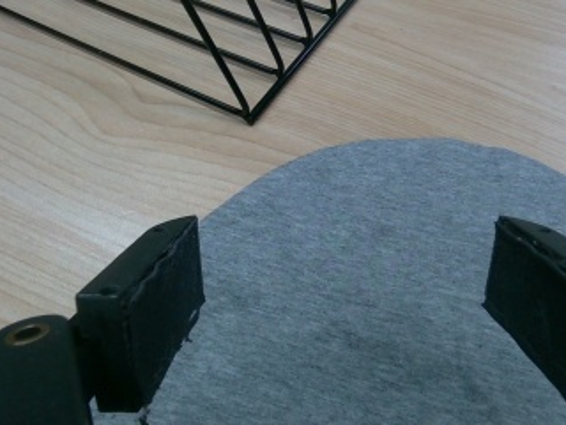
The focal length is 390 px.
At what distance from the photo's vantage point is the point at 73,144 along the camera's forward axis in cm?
18.4

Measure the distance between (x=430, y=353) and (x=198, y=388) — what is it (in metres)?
0.08

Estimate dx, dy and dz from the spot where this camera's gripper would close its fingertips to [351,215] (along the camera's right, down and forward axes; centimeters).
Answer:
(1.1, -0.5, 4.4)

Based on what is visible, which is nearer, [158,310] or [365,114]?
[158,310]

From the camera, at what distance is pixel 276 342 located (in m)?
0.13

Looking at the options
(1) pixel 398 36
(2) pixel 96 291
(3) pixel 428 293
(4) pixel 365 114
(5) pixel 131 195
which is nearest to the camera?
(2) pixel 96 291

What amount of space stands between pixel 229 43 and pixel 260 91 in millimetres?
42

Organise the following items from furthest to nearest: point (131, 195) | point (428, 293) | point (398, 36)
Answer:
1. point (398, 36)
2. point (131, 195)
3. point (428, 293)

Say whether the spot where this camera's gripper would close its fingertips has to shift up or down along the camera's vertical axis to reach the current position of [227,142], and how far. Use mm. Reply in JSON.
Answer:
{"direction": "up", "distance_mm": 39}

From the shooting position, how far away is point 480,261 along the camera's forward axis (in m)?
0.14

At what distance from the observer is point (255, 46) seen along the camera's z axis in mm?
216

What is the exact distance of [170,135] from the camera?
18.6cm

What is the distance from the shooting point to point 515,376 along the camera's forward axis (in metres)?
0.12

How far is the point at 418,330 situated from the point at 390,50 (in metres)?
0.16

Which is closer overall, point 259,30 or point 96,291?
point 96,291

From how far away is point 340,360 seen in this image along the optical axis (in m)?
0.13

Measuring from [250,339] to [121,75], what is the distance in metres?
0.16

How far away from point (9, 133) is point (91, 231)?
0.237ft

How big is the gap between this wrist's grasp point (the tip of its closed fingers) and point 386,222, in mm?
49

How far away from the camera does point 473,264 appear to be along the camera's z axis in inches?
5.66

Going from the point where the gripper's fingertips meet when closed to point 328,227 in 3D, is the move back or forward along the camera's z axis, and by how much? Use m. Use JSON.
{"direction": "forward", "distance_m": 0.042}

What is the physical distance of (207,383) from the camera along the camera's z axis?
126mm

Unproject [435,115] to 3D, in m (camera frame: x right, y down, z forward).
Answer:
(0.077, -0.049, 0.188)

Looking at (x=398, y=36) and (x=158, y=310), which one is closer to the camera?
(x=158, y=310)

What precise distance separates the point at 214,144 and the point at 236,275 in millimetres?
69

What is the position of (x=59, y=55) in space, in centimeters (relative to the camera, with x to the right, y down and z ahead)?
(-12.0, -8.5, 21.6)

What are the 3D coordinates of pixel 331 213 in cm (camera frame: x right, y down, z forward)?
(2.0, 0.0, 15.6)
